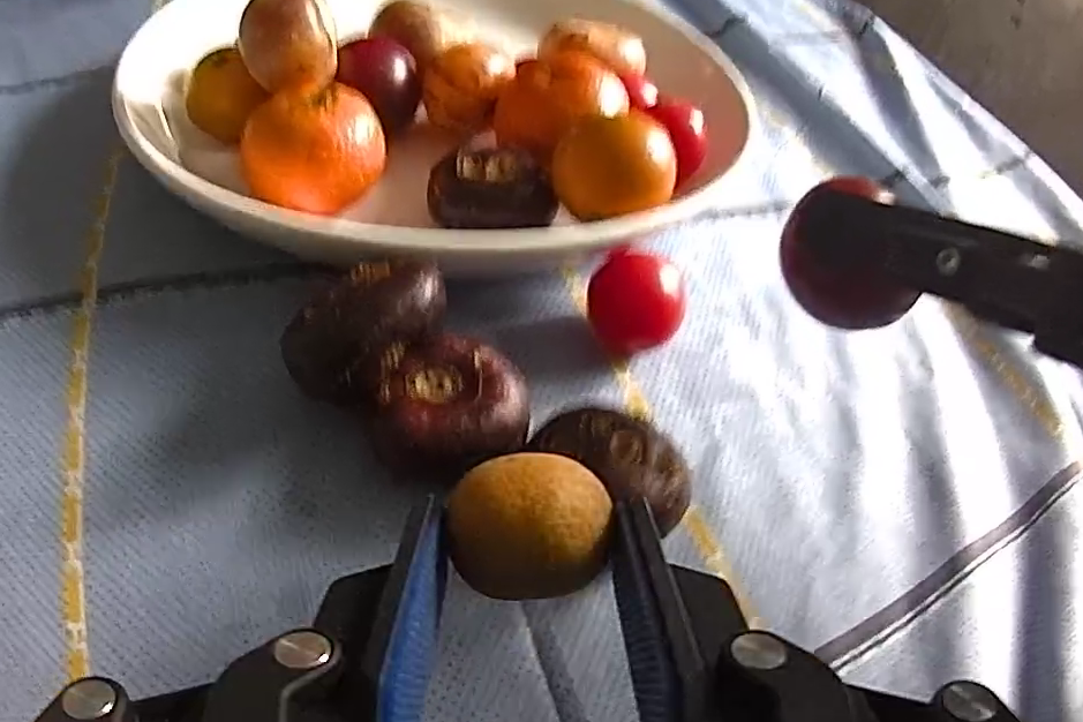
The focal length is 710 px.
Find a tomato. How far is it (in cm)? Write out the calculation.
Pixel: (637, 294)
Endpoints: (636, 250), (636, 352)
Apparent span = 352 - 250 = 102 px
Physical span ≈ 3.0 cm
Depth = focal length · physical span / apparent span = 710 · 3.0 / 102 = 20.9 cm
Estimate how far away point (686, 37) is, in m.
0.313
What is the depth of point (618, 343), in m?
0.206
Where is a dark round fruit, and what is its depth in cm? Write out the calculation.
Pixel: (624, 450)
Endpoints: (558, 414), (690, 501)
Apparent span = √((690 - 558)² + (501 - 414)²) = 158 px
Physical span ≈ 3.8 cm
Depth = focal length · physical span / apparent span = 710 · 3.8 / 158 = 17.1 cm
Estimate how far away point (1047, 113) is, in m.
1.115
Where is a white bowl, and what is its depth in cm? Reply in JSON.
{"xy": [509, 2], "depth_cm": 34.7}
